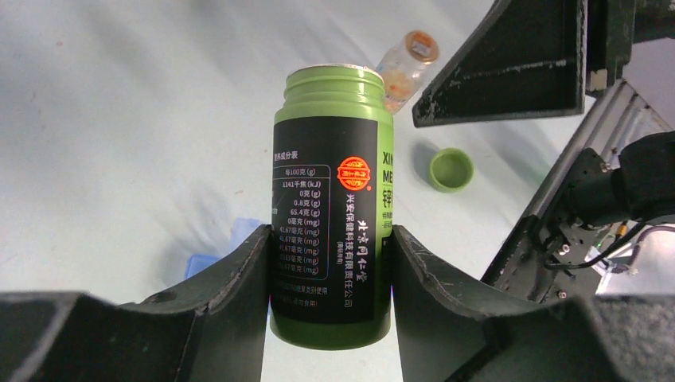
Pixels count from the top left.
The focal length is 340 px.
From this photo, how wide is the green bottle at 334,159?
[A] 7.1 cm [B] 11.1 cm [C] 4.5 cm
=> [C] 4.5 cm
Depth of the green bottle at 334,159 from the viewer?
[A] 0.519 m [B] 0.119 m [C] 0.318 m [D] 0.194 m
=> [B] 0.119 m
